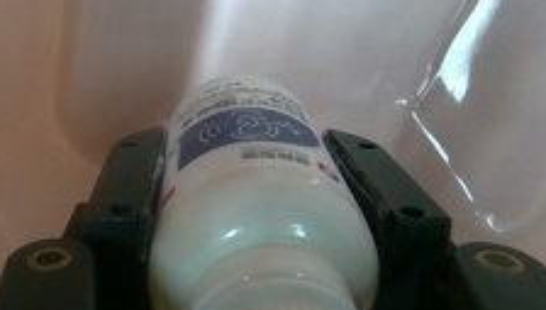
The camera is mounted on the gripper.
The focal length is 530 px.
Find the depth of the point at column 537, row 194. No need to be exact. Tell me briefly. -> Maybe 161 mm.
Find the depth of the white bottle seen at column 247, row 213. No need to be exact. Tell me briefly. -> Maybe 71 mm.
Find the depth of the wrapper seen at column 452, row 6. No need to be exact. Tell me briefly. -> Maybe 135 mm.
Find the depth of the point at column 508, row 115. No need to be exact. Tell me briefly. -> Maybe 150 mm.
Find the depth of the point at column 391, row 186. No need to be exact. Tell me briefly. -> Maybe 87 mm.
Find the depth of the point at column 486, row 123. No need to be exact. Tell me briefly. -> Maybe 150 mm.
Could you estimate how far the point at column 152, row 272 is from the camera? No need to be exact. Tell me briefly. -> Close to 74 mm.
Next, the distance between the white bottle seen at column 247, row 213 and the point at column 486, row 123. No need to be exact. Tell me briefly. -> Approximately 100 mm.
